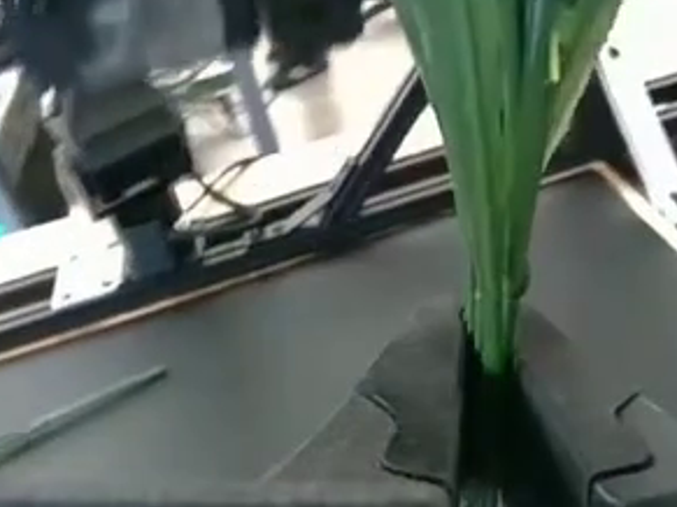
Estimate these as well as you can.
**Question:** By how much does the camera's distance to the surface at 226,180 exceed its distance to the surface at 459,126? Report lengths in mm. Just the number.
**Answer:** 624

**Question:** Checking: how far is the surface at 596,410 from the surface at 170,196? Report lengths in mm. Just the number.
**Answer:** 529

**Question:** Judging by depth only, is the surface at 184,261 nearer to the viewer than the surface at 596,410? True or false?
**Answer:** false

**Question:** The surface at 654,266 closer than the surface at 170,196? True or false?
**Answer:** true

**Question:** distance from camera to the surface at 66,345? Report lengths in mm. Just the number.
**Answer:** 585

